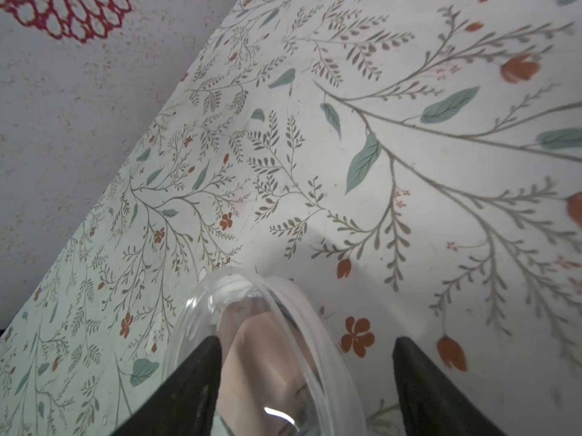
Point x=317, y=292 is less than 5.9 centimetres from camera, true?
no
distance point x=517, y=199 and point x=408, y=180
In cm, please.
4.7 centimetres
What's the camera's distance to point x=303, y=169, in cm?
17.5 centimetres
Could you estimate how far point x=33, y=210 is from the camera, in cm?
39.7 centimetres
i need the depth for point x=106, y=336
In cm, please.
23.6 centimetres
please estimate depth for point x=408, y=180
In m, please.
0.129 metres
